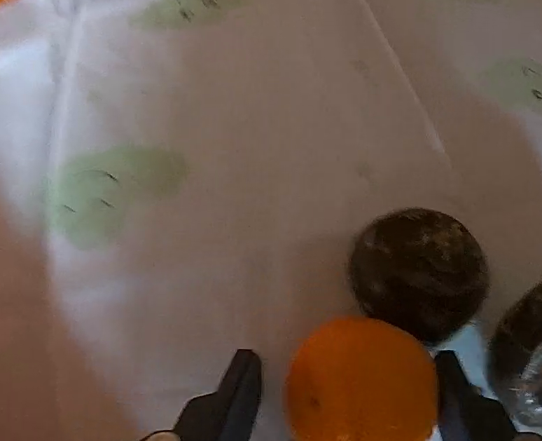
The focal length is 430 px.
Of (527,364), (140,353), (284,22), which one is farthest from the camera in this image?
(284,22)

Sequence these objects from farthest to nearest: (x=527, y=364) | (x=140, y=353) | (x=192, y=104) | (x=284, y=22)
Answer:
(x=284, y=22)
(x=192, y=104)
(x=140, y=353)
(x=527, y=364)

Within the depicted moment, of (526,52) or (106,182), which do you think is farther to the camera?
(526,52)

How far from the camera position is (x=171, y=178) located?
0.162 meters

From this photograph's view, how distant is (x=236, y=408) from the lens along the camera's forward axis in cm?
9.2

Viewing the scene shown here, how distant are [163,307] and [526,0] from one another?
27.9 centimetres

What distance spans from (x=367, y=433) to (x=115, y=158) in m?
0.139

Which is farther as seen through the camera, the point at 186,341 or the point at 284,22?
the point at 284,22

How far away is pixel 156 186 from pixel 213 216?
27mm

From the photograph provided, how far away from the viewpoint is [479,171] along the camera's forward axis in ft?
0.521

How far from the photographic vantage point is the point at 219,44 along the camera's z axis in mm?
197

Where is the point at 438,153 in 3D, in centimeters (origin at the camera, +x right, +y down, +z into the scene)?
(6.6, -2.8, 16.3)

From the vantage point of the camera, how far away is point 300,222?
0.150 m

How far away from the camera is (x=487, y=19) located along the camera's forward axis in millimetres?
208

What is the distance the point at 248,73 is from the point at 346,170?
67 mm

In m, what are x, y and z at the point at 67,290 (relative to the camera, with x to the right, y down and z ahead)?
(-0.075, 0.024, 0.143)

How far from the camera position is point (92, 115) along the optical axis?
18.1 cm

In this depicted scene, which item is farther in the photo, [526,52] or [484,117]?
[526,52]

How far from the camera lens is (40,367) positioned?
130 millimetres

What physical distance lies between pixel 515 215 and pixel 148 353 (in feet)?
0.471

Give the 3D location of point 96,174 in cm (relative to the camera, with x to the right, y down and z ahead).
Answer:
(-7.2, -1.9, 16.5)

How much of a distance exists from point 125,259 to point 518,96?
19.0cm

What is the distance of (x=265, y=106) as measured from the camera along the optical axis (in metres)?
0.176
